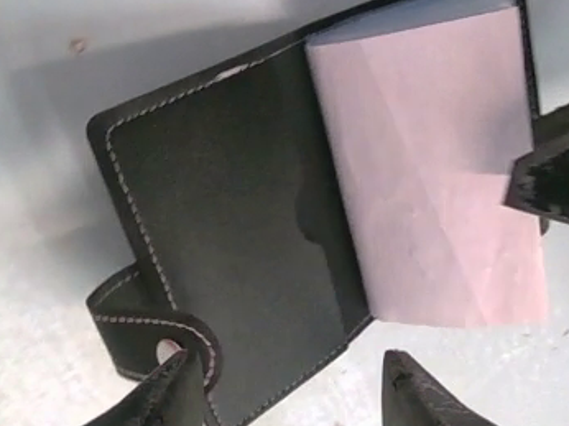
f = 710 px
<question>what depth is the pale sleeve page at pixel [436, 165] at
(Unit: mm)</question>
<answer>The depth is 205 mm.</answer>
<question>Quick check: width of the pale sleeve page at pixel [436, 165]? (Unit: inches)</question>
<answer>2 in wide.</answer>
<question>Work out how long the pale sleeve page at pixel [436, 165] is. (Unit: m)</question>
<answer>My estimate is 0.10 m.</answer>
